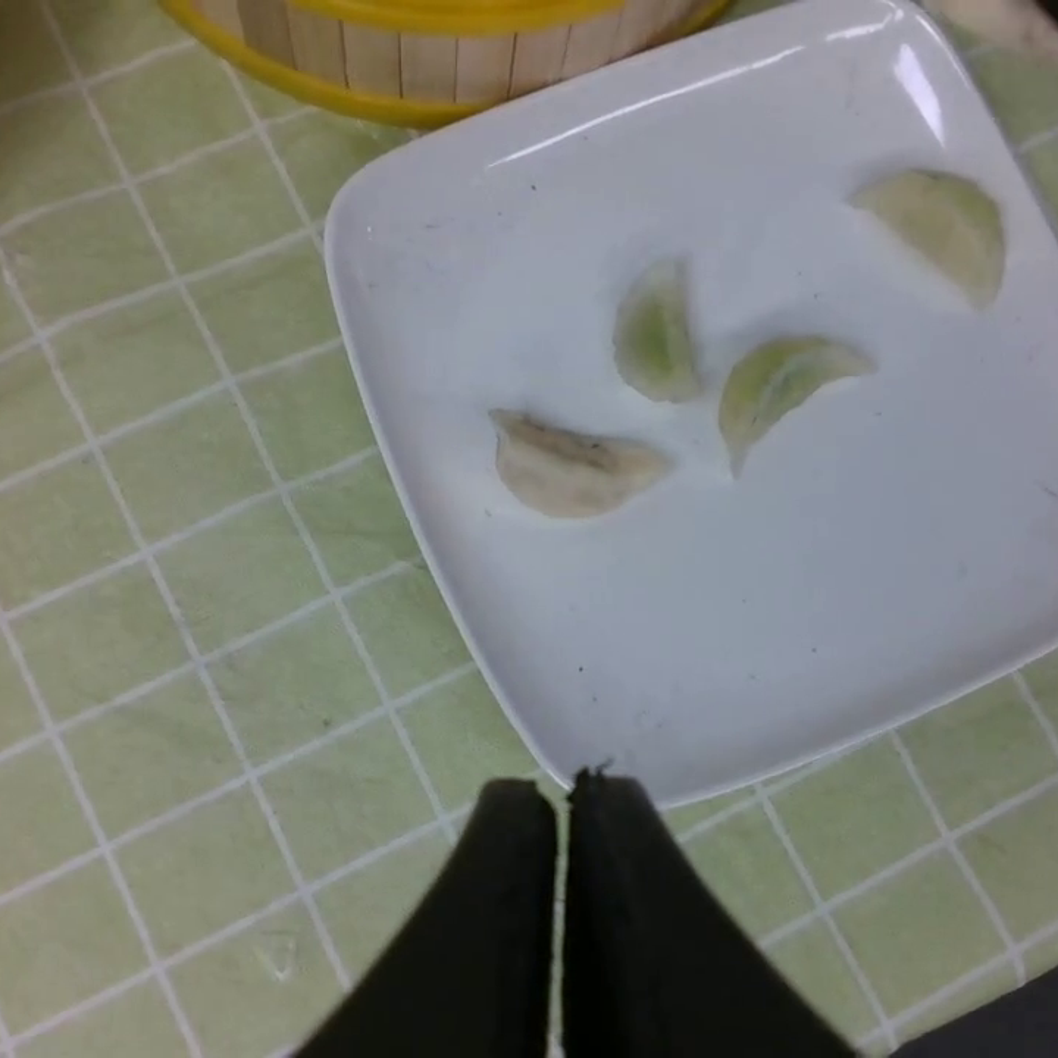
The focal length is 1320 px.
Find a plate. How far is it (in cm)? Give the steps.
Pixel: (716, 629)
Endpoints: (605, 70), (890, 726)
Size in the image = √((890 - 605)² + (726 - 70)²) = 715 px
Physical size ≈ 23.7 cm
Distance = focal length · physical size / size in the image = 1320 · 23.7 / 715 = 43.8 cm
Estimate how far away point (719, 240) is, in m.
0.455
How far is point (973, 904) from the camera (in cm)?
42.5
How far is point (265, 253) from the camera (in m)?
0.447
